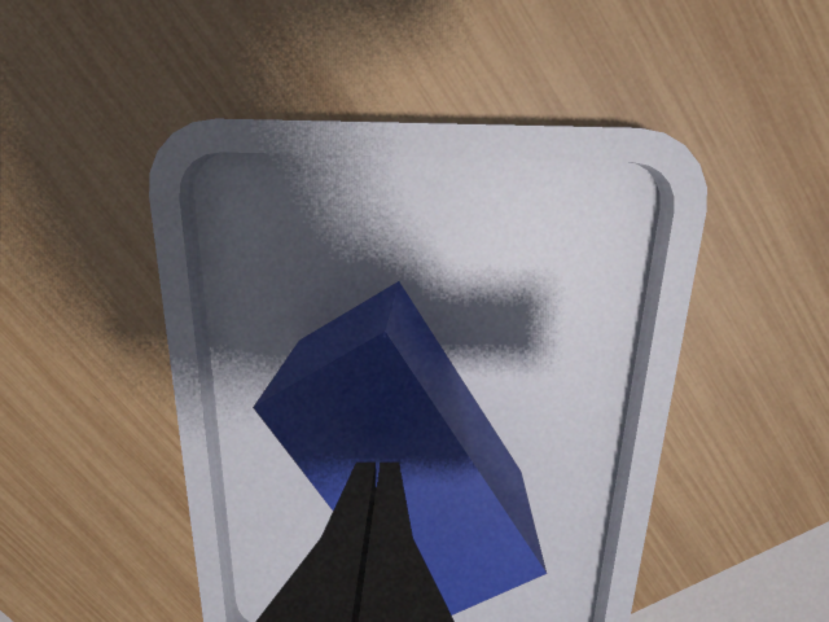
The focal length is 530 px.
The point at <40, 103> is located 12 cm from the end effector's fingertips.
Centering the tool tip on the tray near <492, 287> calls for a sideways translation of 3 cm to the right.
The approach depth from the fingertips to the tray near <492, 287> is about 5 cm.
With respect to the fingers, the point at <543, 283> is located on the right.
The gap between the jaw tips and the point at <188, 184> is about 8 cm.
